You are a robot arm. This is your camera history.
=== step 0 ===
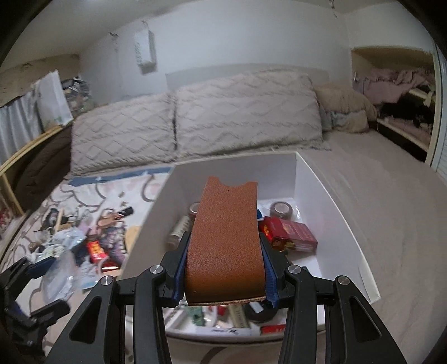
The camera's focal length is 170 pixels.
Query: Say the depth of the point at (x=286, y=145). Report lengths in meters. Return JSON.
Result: {"answer_m": 0.658}
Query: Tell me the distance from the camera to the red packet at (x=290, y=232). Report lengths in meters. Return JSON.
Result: {"answer_m": 0.250}
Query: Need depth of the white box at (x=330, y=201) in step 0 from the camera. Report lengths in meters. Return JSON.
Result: {"answer_m": 0.203}
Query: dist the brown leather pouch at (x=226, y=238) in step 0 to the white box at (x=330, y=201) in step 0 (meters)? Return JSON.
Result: {"answer_m": 0.174}
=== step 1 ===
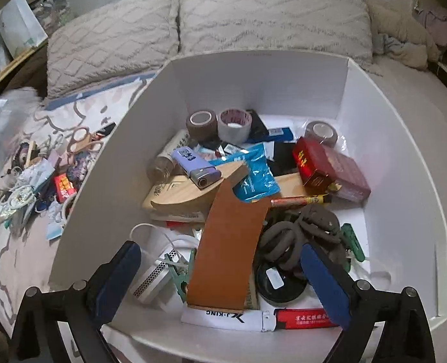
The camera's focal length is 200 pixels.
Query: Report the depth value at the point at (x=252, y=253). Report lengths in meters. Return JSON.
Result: {"answer_m": 0.144}
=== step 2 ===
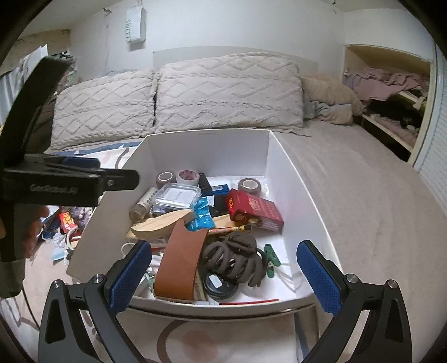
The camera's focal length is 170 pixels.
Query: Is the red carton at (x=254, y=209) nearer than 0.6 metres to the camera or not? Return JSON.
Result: {"answer": true}
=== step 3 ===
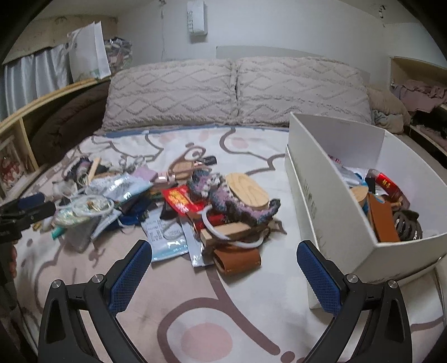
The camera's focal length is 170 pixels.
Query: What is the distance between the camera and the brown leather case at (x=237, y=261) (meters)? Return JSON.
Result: {"answer_m": 0.167}
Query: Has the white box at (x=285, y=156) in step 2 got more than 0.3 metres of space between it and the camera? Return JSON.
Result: {"answer": false}
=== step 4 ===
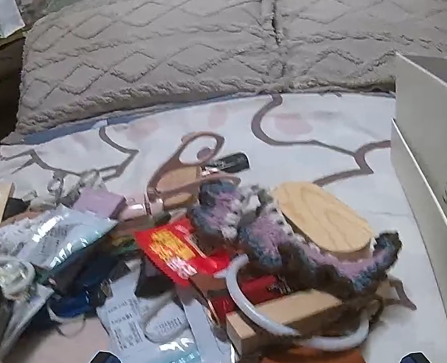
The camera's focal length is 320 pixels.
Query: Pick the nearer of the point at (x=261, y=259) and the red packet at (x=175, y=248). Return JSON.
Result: {"answer": "point at (x=261, y=259)"}
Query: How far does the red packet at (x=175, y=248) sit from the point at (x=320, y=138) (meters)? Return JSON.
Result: {"answer_m": 0.232}
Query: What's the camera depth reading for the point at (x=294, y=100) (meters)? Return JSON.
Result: {"answer_m": 0.411}
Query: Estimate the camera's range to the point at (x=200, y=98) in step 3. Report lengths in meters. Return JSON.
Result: {"answer_m": 0.626}
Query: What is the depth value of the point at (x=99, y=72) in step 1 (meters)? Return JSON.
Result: {"answer_m": 0.541}
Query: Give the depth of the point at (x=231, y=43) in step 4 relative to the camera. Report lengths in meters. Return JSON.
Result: {"answer_m": 0.648}
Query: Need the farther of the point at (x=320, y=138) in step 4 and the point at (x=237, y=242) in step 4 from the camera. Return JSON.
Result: {"answer": "point at (x=320, y=138) in step 4"}
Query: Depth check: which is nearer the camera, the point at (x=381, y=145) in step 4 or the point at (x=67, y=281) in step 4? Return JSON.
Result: {"answer": "point at (x=67, y=281) in step 4"}
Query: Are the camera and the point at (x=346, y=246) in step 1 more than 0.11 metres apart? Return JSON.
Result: {"answer": true}
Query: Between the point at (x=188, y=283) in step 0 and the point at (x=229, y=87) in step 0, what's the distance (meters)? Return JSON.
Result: {"answer_m": 0.784}
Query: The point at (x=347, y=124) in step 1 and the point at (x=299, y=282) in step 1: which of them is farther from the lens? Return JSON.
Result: {"answer": "point at (x=347, y=124) in step 1"}
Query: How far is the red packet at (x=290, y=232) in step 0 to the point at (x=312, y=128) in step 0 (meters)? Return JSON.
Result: {"answer_m": 0.589}
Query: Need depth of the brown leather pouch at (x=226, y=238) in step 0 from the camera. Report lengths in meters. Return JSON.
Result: {"answer_m": 0.103}
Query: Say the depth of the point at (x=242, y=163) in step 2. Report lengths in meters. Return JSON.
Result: {"answer_m": 0.376}
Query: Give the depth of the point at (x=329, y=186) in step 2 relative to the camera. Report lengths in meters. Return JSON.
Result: {"answer_m": 0.394}
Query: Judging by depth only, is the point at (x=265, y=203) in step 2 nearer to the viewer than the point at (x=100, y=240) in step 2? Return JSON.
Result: {"answer": false}
